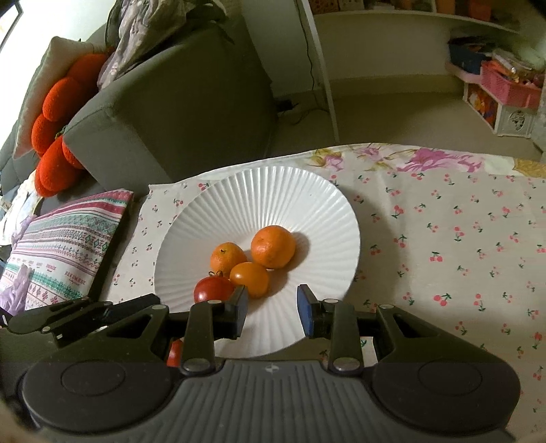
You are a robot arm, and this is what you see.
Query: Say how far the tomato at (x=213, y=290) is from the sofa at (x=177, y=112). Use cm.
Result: 33.7 cm
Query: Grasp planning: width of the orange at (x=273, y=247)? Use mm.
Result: 41 mm
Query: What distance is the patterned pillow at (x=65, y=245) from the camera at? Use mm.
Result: 320 mm
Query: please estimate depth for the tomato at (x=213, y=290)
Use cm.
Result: 21.1 cm
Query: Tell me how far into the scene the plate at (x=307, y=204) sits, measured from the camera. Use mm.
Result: 261 mm
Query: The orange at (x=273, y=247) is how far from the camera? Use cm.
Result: 22.8 cm
